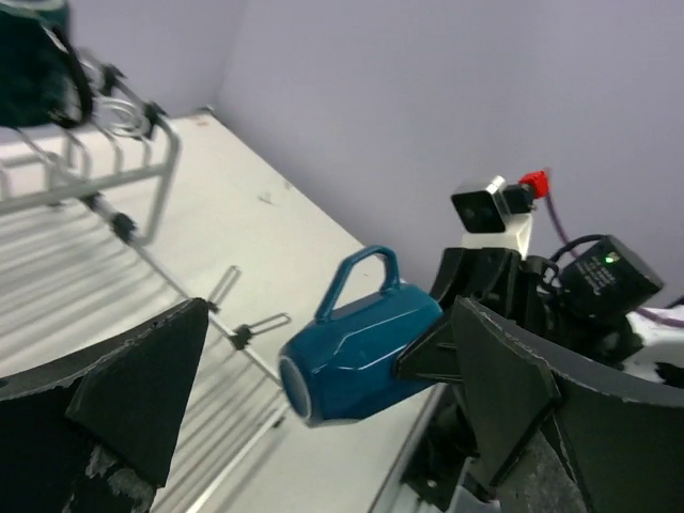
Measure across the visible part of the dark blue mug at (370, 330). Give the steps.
True size ≈ 12.2 cm
Opposite edges: (280, 375), (433, 299)
Size in pixels = sqrt((433 - 280)^2 + (375 - 299)^2) = 171 px
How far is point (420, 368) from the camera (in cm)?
27.8
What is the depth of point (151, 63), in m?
0.74
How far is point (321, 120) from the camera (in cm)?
84.4
